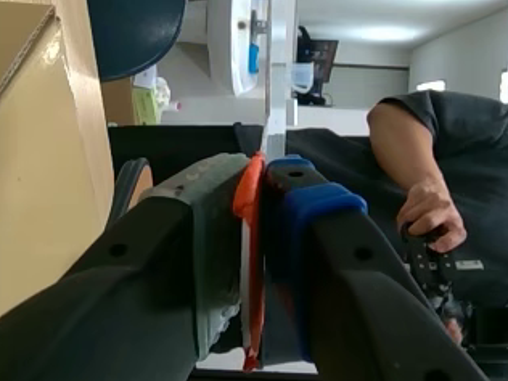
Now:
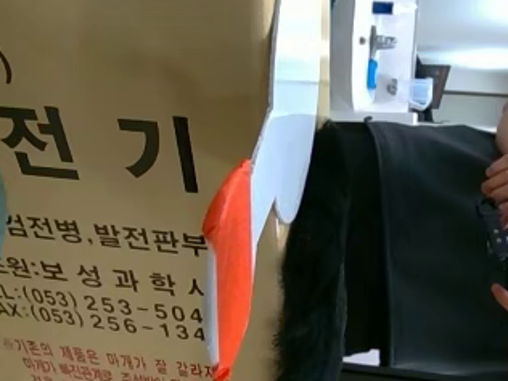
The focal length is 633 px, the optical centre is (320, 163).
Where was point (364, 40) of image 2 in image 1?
[243, 25]
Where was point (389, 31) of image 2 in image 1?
[269, 16]
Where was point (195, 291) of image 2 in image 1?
out of view
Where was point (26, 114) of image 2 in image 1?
out of view
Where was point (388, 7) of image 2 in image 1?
out of view
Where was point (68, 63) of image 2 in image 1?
out of view
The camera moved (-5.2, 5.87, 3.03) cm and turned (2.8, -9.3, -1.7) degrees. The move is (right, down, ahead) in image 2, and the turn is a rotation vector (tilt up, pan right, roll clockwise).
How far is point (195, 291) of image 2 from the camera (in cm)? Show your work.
In image 1: out of view, so can't triangulate
Estimated depth ≈ 16.1 cm
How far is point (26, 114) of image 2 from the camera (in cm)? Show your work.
In image 1: out of view, so can't triangulate
Estimated depth ≈ 13.4 cm
